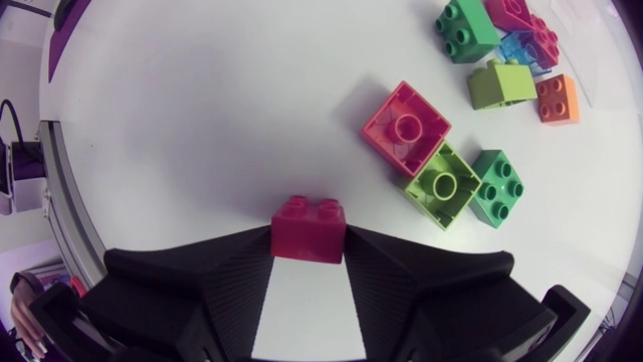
Q1. Find the depth of point (145,66). Tell me briefly.
A1. In camera coordinates, point (145,66) has a depth of 13.3 cm.

Q2. From the camera, how far is point (394,247)? Tell me briefly.
A2. The distance between the lens and point (394,247) is 7.9 cm.

Q3. i need the depth for the red brick @ (308,228)
Tell me briefly.
A3. The red brick @ (308,228) is at a depth of 11.9 cm.

Q4. Is point (326,118) nearer to the point the photo was taken from than point (231,338)? Write 1 for yes and 0 for no.
A4. 0

